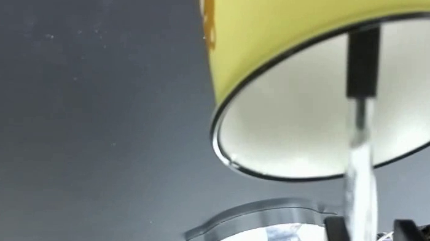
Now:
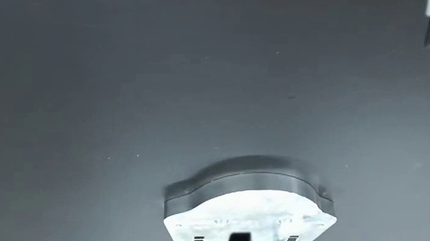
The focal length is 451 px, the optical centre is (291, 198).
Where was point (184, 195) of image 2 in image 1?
[201, 235]
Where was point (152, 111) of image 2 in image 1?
[151, 197]
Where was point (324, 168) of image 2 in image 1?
[317, 197]
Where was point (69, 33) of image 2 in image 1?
[65, 173]
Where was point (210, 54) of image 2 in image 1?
[183, 159]
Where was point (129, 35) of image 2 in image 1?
[113, 164]
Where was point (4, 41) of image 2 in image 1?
[18, 187]
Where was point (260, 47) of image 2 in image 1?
hidden
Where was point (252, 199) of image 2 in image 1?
[259, 233]
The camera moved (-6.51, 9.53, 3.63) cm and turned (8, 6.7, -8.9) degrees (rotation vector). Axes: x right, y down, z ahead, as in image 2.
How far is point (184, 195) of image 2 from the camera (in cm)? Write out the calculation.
Match in image 1: (201, 235)
Lens distortion: small
Without the rotation = (201, 235) rotated by (-8, -6.7, 8.9) degrees = (132, 282)
Disparity in y = 282 - 195 = 87 px
Pixels from centre = 282 - 198 = 84 px
Depth = (focal length × move down - pixels from centre × move ahead) / disparity = (451 × 9.53 - 84 × 3.63) / 87 = (4298.03 - 304.92) / 87 = 3993.11 / 87 = 45.9 cm
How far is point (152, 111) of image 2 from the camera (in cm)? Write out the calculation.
Match in image 1: (151, 197)
Lens distortion: small
Without the rotation = (151, 197) rotated by (-8, -6.7, 8.9) degrees = (87, 234)
Disparity in y = 234 - 111 = 123 px
Pixels from centre = 234 - 198 = 36 px
Depth = (focal length × move down - pixels from centre × move ahead) / disparity = (451 × 9.53 - 36 × 3.63) / 123 = (4298.03 - 130.68) / 123 = 4167.35 / 123 = 33.9 cm
